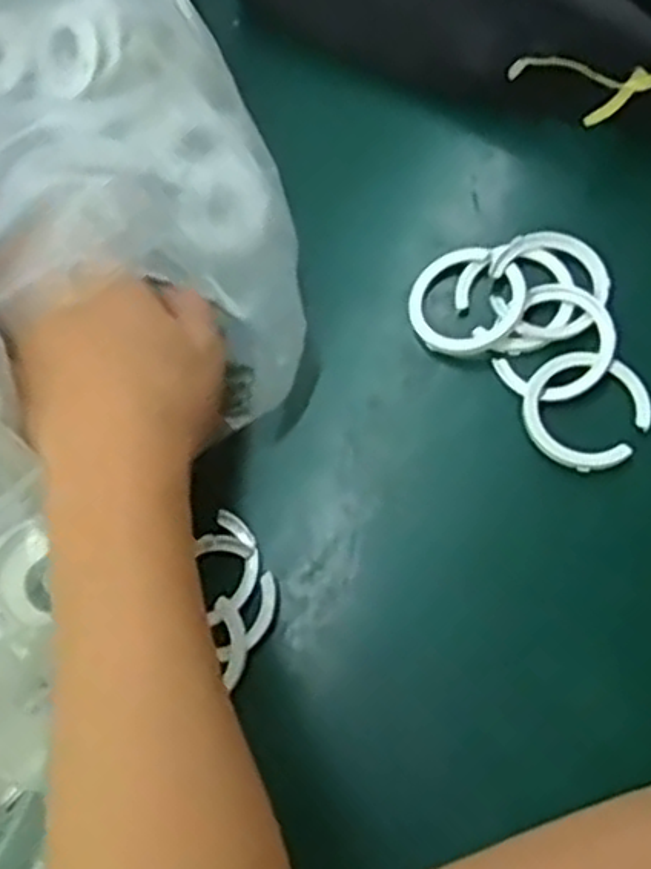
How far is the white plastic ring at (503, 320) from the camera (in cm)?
42.1
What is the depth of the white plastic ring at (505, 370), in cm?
41.1
